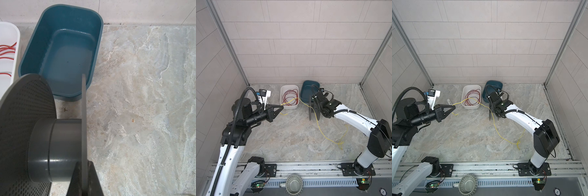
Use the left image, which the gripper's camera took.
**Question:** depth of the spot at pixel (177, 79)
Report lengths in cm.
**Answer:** It's roughly 35.1 centimetres from the lens.

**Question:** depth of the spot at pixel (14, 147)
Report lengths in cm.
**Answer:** It's roughly 8.5 centimetres from the lens.

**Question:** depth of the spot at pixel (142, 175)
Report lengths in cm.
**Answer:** It's roughly 25.0 centimetres from the lens.

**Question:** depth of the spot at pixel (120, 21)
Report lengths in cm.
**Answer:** It's roughly 42.3 centimetres from the lens.

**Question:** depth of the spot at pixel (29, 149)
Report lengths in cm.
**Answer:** It's roughly 10.3 centimetres from the lens.

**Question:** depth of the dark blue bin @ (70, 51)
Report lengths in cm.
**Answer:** It's roughly 33.5 centimetres from the lens.

